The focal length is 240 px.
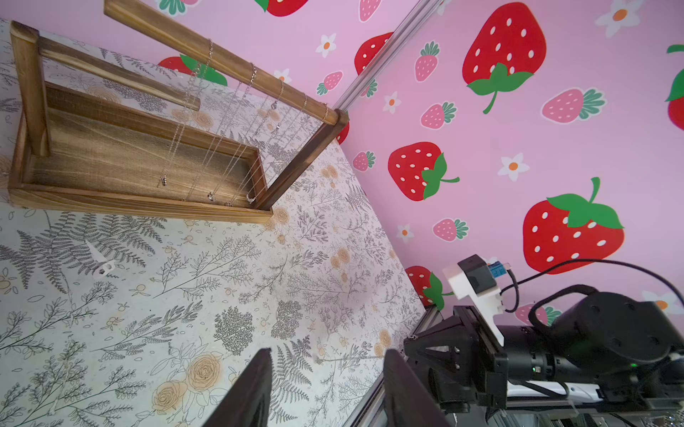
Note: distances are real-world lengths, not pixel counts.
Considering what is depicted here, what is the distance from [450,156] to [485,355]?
0.526 metres

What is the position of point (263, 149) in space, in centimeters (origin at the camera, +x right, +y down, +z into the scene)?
(-16.3, -15.7, 55.8)

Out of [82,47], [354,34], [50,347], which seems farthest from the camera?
[354,34]

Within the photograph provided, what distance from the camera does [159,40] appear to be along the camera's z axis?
0.178m

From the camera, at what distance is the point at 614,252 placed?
510 millimetres

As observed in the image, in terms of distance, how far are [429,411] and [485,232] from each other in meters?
0.700

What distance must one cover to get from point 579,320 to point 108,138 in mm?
628

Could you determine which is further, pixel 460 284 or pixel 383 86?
pixel 383 86

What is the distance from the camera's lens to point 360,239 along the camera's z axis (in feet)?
2.135

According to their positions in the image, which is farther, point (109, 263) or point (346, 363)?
point (346, 363)

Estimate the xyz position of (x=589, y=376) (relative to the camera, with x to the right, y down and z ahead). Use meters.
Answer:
(0.271, 0.153, 0.252)

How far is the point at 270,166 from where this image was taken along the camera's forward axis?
548 mm

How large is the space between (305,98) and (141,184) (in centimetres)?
27.2

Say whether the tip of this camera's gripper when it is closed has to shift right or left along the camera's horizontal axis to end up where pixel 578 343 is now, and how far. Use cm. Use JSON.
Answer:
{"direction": "right", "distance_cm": 25.7}

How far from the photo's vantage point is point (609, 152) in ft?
1.611

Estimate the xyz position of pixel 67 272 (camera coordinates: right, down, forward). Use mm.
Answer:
(-291, 51, 261)

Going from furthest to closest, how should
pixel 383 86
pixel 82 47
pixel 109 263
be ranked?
pixel 383 86, pixel 82 47, pixel 109 263

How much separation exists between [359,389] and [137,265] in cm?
40.6

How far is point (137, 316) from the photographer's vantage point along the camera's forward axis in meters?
0.283

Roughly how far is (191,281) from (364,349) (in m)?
0.349

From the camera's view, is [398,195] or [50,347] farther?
[398,195]

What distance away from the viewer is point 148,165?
1.198 feet

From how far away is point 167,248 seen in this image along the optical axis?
13.23 inches

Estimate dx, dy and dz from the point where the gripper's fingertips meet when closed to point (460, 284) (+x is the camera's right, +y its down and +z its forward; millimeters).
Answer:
(148, 19, 185)

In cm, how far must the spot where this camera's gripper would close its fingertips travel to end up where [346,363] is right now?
40.7

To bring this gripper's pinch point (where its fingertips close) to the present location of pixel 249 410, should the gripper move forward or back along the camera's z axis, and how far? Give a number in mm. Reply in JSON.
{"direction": "back", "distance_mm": 27}

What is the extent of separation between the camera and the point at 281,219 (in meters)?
0.497
